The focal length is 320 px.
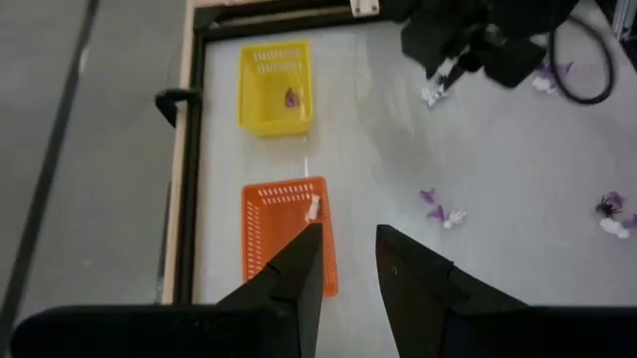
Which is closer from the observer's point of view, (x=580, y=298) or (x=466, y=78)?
(x=580, y=298)

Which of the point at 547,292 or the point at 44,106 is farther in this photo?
the point at 44,106

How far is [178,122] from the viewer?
1.776 ft

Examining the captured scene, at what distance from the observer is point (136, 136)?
1547mm

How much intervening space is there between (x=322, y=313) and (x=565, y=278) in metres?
0.320

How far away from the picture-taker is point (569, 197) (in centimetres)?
45.2

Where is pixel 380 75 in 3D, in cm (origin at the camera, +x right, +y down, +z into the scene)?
(10.2, -18.4, 55.3)

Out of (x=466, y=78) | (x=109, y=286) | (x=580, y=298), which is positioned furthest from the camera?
(x=109, y=286)

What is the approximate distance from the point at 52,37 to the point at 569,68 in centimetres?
245.9

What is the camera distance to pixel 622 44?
541 mm

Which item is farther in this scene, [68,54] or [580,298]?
[68,54]

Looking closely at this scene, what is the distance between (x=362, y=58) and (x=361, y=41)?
0.039 metres

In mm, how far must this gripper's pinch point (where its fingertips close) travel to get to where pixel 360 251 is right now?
349

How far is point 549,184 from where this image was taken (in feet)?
1.513

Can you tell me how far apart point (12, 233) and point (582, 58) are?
204.9 cm

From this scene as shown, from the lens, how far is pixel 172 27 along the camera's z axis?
5.919ft

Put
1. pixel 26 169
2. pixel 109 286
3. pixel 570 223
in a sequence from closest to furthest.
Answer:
pixel 570 223, pixel 109 286, pixel 26 169

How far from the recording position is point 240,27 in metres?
0.593

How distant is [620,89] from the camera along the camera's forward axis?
50.9cm

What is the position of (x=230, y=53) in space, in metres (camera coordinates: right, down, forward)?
(-0.168, -0.239, 0.593)

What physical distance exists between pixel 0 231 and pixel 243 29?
160.1 centimetres

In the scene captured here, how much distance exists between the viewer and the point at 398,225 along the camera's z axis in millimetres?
456

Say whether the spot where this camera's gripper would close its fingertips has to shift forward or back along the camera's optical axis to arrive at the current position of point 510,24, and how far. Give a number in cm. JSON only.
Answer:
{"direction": "forward", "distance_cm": 14.8}

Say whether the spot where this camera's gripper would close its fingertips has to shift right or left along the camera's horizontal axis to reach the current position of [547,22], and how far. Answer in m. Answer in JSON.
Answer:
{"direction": "right", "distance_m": 0.170}

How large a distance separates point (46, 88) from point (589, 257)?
91.37 inches

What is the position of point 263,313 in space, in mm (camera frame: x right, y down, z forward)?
(-6, 15, 36)

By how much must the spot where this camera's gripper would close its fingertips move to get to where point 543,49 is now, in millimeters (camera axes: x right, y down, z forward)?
(217, -155, 216)
